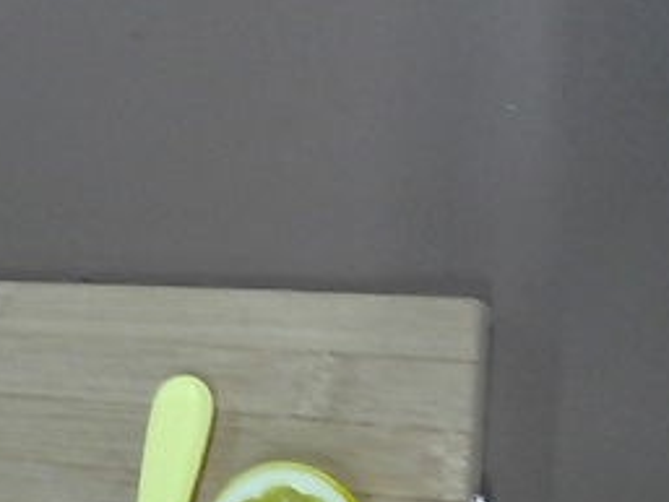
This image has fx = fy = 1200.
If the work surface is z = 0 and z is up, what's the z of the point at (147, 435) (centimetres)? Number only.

1.6

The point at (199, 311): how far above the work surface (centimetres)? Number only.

1.5

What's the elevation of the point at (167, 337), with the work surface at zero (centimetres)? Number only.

1.5

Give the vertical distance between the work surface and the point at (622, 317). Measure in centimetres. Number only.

0.0

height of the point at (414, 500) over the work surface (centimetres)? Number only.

1.7

